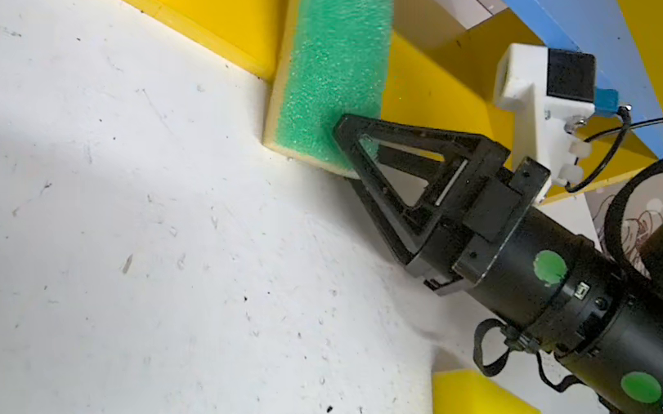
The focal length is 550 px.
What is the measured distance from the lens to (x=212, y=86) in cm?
30.2

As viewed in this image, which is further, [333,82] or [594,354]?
[333,82]

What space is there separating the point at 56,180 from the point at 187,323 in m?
0.08

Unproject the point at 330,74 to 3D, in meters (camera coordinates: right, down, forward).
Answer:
(-0.003, -0.077, 0.335)

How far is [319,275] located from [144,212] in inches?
4.70

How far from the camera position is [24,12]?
0.720 feet

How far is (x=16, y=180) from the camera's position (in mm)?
199

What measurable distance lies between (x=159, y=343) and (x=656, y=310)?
0.23 metres

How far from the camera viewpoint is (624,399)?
301 mm

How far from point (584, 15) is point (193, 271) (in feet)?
1.00

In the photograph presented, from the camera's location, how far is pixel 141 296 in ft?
0.76

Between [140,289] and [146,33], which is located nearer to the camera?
[140,289]

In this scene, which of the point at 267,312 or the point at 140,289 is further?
the point at 267,312

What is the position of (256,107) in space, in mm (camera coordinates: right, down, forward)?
(-47, -57, 327)

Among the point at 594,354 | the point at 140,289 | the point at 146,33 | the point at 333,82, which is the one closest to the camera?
the point at 140,289

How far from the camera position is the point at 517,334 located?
319mm

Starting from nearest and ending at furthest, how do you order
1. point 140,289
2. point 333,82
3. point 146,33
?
point 140,289
point 146,33
point 333,82

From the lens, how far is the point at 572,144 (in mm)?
347

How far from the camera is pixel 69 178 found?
0.22m

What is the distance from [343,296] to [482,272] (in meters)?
0.09

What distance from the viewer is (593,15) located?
41.6 centimetres

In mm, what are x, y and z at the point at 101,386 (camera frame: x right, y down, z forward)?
(-89, 64, 208)

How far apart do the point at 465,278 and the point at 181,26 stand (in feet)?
0.62
